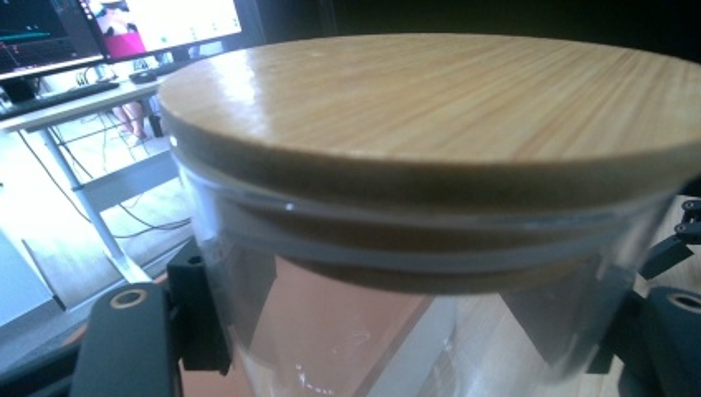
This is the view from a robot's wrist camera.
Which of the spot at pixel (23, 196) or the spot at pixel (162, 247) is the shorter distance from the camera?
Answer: The nearer one is the spot at pixel (162, 247).
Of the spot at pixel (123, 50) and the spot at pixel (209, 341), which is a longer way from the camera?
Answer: The farther one is the spot at pixel (123, 50).
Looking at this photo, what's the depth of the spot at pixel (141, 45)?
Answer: The spot at pixel (141, 45) sits about 1.55 meters away.
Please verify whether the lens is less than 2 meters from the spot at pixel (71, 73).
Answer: Yes
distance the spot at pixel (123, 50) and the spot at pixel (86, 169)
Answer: Roughly 0.54 meters.
